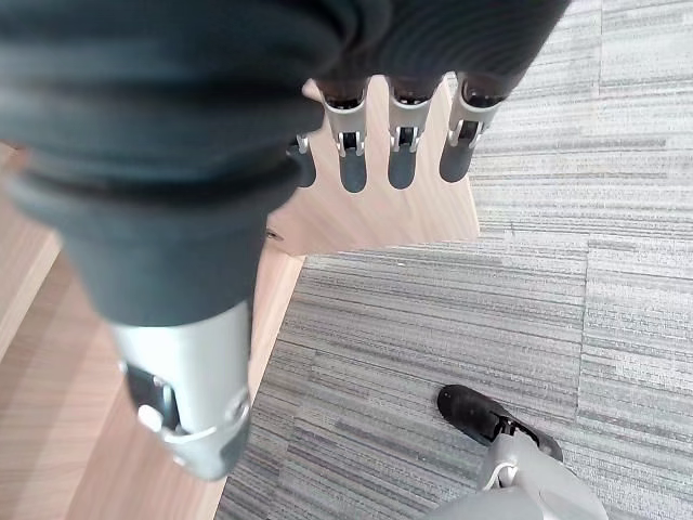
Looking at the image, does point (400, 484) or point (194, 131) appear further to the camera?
point (400, 484)

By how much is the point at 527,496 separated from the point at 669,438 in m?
0.37

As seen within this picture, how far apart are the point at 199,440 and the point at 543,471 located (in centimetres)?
31.6

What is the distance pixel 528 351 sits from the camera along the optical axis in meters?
0.53

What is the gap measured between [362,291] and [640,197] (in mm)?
481

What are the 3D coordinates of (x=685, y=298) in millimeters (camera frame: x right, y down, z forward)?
(507, 31, 482)

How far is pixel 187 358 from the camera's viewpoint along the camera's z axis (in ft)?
0.23

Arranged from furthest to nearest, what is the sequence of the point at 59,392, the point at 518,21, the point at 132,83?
the point at 59,392, the point at 518,21, the point at 132,83

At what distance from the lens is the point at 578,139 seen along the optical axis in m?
0.62

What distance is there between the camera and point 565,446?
0.47 m

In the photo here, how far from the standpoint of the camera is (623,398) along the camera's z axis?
0.47m

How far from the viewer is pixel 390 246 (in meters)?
0.68

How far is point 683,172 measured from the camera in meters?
0.54

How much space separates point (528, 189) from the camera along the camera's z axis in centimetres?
62.3

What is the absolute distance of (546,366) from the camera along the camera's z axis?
1.695 feet

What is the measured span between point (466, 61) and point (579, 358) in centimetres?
57.2

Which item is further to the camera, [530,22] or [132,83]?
[530,22]

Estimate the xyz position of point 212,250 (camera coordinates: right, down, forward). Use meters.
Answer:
(-0.020, -0.004, 0.059)

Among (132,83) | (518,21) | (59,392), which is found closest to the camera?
(132,83)

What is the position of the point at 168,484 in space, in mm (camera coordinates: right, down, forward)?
(-294, 379, 624)

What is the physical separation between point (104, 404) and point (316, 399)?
350 mm

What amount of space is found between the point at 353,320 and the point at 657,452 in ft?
1.52

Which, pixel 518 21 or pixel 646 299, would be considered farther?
pixel 646 299
